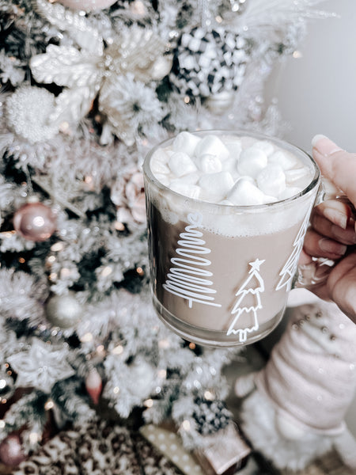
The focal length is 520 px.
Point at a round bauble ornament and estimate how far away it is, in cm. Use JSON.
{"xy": [208, 62], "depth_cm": 65.8}
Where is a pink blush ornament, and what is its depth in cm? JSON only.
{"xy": [35, 222], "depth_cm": 70.9}
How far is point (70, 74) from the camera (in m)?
0.658
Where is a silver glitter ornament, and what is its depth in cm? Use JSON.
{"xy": [32, 114], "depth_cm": 66.2}
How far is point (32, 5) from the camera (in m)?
0.625
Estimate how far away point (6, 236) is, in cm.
74.2
